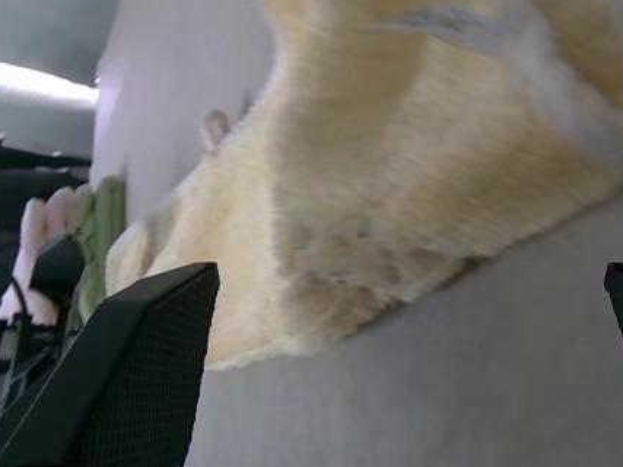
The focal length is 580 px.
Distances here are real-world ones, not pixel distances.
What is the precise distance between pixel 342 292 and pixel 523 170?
0.248ft

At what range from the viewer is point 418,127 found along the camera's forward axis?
0.131m

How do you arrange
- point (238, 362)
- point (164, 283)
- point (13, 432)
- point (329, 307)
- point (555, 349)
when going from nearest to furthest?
point (13, 432) → point (164, 283) → point (555, 349) → point (329, 307) → point (238, 362)

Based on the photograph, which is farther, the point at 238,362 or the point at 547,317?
the point at 238,362

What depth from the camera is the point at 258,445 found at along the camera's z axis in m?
0.251

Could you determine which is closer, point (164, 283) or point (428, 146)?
point (164, 283)

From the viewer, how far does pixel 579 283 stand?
0.115 metres

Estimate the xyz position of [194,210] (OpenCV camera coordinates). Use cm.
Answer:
(-5.8, -1.2, 29.5)

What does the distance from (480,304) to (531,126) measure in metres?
0.049

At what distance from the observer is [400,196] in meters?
0.136

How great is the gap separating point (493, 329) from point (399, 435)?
51 millimetres

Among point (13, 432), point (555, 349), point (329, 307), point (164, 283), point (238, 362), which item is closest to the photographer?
point (13, 432)

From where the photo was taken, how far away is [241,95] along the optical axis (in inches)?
12.37

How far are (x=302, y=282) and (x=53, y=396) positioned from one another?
11.7 centimetres

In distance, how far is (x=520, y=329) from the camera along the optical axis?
12.9 cm

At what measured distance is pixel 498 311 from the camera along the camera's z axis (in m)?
0.135

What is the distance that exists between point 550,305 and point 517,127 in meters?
0.040

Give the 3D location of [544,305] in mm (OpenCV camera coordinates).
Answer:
(51, 16, 123)

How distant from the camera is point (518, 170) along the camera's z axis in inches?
4.55

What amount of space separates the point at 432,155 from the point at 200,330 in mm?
65

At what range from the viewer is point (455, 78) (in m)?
0.119

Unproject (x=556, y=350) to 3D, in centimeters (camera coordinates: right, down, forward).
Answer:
(5.3, 2.5, 12.1)
